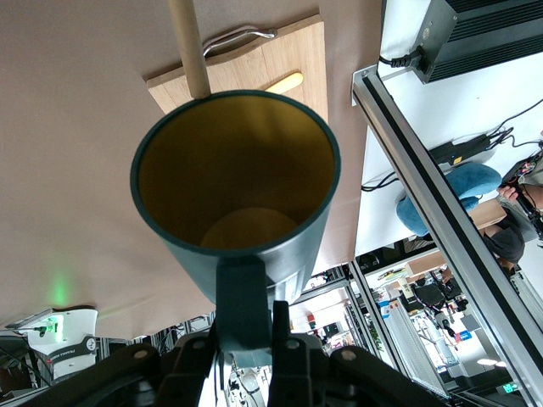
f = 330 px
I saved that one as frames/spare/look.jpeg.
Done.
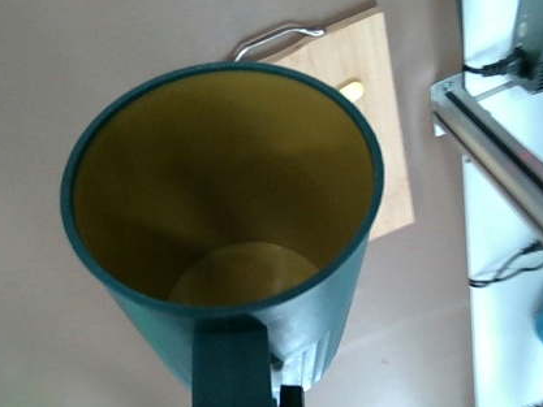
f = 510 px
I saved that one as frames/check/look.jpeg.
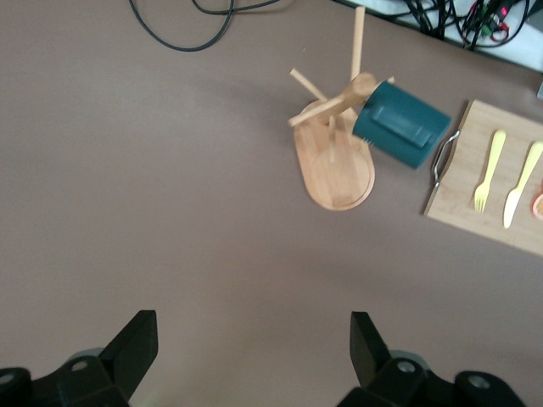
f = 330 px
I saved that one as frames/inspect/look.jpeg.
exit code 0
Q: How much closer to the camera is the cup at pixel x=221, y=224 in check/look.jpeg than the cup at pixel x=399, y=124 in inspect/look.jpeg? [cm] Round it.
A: 19
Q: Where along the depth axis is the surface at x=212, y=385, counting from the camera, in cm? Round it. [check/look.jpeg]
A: 10
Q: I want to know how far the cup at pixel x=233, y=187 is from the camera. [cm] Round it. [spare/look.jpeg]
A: 17
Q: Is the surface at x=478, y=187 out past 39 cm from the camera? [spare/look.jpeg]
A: Yes.
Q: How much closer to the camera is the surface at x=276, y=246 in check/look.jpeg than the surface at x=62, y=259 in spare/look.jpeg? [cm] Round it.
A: 56
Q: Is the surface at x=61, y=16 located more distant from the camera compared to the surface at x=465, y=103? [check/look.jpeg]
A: No.
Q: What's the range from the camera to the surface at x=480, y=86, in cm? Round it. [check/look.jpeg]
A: 64
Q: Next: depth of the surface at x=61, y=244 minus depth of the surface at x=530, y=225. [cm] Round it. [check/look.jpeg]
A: 15
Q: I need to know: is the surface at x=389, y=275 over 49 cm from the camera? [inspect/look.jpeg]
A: Yes.
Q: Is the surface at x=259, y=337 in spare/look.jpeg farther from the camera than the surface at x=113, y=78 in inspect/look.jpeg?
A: No.
